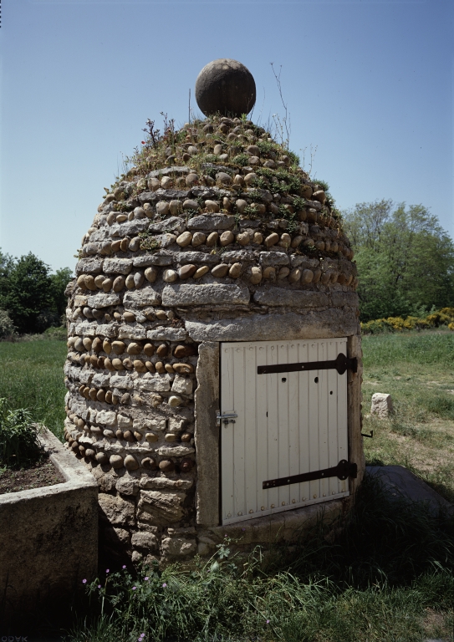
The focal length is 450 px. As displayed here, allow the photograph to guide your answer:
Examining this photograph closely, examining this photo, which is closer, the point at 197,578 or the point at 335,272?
the point at 197,578

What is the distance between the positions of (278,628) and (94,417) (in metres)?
2.44

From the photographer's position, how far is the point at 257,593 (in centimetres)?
379

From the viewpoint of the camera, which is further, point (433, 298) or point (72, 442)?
point (433, 298)

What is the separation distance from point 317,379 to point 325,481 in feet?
3.48

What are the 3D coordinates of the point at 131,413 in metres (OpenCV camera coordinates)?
(-0.90, 0.87, 4.22)

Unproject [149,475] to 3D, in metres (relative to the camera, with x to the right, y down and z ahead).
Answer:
(-0.72, 1.43, 4.13)

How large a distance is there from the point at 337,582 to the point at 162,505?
1701 mm

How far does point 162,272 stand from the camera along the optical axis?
425cm

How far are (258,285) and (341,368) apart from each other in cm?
136

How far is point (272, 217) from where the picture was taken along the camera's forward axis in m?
4.47

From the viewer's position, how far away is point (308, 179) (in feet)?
17.1

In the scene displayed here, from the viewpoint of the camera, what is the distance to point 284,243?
14.4 feet

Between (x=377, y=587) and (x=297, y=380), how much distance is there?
1.92 metres

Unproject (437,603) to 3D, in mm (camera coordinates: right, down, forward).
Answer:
(1790, 2398, 3793)

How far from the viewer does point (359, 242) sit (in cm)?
4059

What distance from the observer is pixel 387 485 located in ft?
19.8

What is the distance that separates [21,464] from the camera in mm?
4488

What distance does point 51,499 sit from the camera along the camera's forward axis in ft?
11.9

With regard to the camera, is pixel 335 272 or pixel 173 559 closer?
pixel 173 559

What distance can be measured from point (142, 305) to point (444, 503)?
4596 mm

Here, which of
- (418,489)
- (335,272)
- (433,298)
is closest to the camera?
(335,272)

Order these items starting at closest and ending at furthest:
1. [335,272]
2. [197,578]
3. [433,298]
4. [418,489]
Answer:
[197,578], [335,272], [418,489], [433,298]
